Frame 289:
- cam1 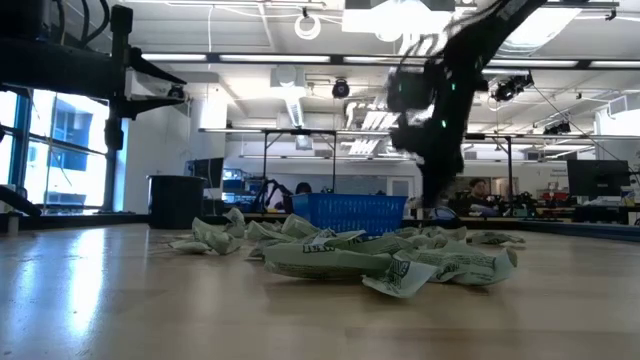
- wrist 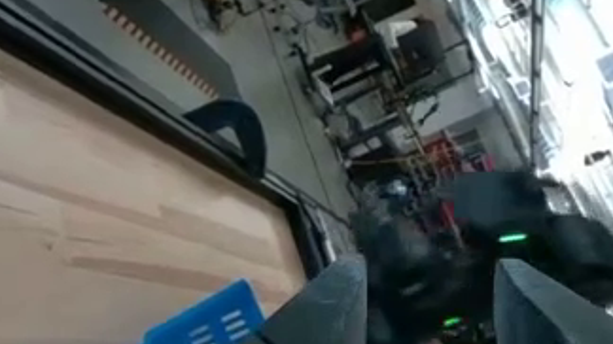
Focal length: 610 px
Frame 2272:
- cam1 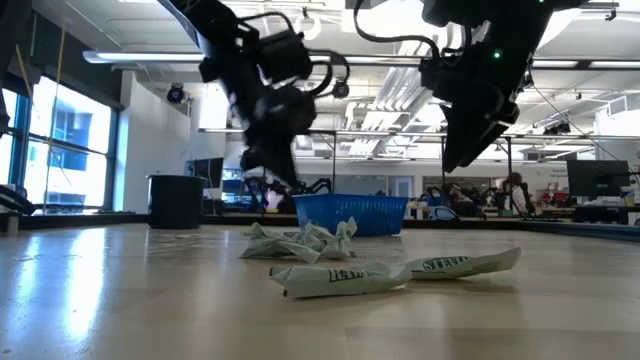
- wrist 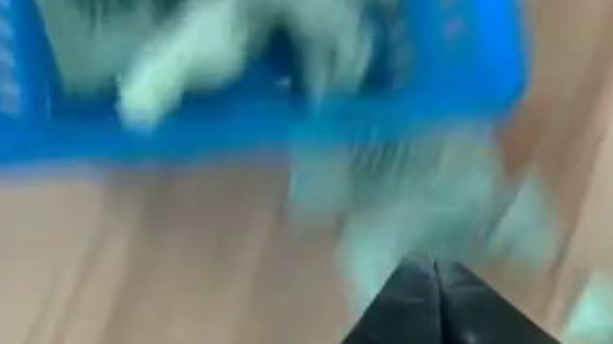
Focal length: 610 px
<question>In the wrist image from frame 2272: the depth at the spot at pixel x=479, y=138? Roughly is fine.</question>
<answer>18 cm</answer>
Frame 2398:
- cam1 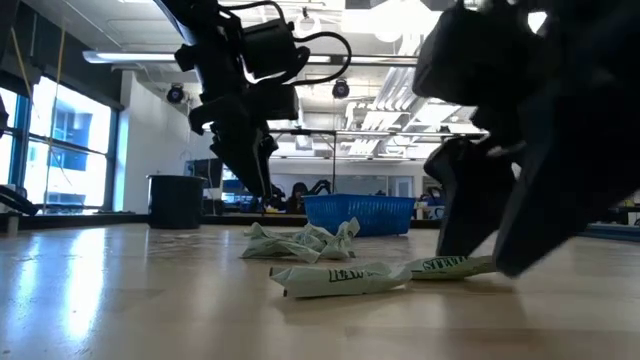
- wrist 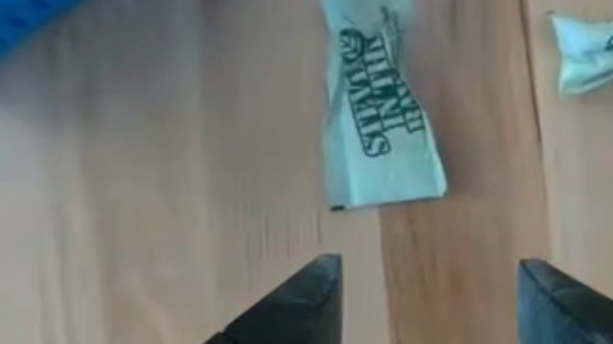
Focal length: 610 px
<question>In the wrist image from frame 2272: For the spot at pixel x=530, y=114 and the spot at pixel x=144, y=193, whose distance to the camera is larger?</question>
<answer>The spot at pixel x=530, y=114</answer>
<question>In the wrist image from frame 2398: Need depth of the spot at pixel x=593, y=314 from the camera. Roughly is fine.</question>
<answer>8 cm</answer>
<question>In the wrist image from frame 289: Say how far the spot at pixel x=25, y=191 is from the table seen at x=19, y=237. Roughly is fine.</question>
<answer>3 cm</answer>
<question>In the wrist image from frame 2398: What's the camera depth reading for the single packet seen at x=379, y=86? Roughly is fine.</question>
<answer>15 cm</answer>
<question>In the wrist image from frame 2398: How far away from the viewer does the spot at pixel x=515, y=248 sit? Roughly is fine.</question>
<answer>15 cm</answer>
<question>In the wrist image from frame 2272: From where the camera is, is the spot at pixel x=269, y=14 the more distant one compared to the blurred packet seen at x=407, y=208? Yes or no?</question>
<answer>No</answer>
